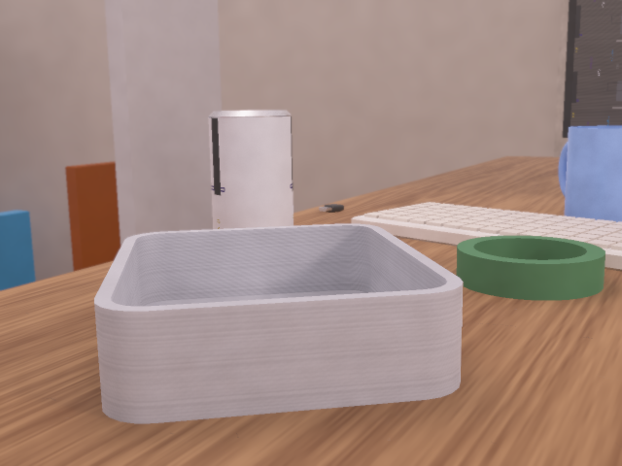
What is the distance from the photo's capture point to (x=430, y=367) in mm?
296

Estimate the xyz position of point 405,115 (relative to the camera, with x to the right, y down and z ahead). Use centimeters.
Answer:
(58.5, -73.0, 429.2)

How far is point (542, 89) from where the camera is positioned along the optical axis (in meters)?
4.528

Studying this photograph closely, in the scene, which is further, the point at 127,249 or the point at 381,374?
the point at 127,249

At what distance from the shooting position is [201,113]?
82.42 inches

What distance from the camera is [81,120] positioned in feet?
12.375

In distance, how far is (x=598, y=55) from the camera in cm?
80.9

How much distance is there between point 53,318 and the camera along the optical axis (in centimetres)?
42.2

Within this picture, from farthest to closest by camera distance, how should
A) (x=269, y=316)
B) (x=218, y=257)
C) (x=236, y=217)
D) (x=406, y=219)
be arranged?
(x=406, y=219)
(x=236, y=217)
(x=218, y=257)
(x=269, y=316)

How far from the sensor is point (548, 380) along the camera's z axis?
0.317 meters

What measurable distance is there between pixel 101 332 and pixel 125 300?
69mm

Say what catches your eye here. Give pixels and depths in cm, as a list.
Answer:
- can (251, 168): 53.0 cm

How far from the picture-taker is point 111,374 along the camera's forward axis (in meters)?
0.280

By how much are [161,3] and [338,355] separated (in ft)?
5.940

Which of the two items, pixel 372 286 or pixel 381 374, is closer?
pixel 381 374

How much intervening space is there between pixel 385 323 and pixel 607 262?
0.991ft

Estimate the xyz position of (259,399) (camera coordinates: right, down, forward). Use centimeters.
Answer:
(-2.1, 6.8, 28.5)
